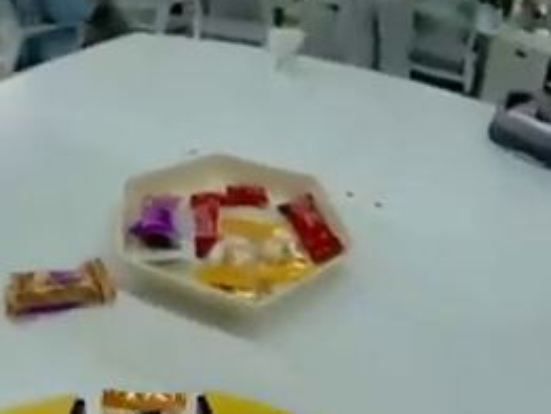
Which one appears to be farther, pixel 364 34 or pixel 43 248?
pixel 364 34

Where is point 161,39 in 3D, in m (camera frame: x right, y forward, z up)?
(-0.276, 1.061, 0.431)

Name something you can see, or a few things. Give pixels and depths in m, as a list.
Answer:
- white table [473,279]: 0.406 m

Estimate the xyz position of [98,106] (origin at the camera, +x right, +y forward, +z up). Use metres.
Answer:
(-0.269, 0.639, 0.157)

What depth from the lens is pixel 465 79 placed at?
243.9 cm

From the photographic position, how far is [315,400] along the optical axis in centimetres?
27.9

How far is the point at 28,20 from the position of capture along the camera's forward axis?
5.271 ft

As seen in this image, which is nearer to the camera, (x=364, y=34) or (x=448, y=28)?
(x=364, y=34)

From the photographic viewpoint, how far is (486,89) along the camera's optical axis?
241.1 cm

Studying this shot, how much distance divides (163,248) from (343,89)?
58.6 centimetres

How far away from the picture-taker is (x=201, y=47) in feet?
3.329

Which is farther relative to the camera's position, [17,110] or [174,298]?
[17,110]

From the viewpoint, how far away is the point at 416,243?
1.453ft

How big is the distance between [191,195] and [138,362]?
20.2 cm

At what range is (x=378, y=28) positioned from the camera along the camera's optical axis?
216.2 centimetres

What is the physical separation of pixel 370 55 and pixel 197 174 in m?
2.060

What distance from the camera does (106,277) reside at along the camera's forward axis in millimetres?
325

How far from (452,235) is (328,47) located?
2299mm
